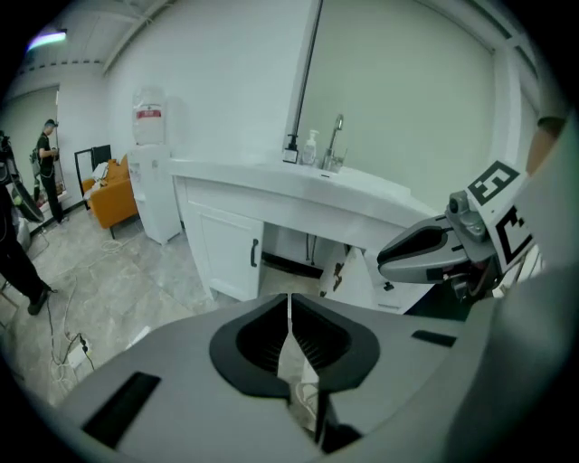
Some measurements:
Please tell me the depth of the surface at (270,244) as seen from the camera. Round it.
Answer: Roughly 107 cm from the viewpoint.
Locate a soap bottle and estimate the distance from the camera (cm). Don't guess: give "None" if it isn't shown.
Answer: (312,147), 59 cm
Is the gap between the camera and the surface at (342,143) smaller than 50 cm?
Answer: Nope.
